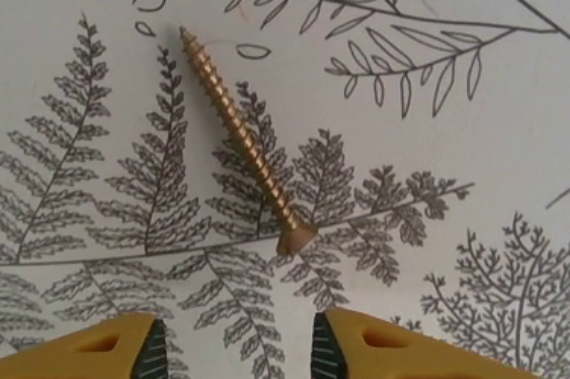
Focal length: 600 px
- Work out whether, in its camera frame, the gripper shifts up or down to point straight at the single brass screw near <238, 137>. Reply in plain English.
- It has to go up to point at the single brass screw near <238, 137>.
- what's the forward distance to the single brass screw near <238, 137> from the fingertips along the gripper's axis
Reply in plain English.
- About 1.2 cm along the axis.
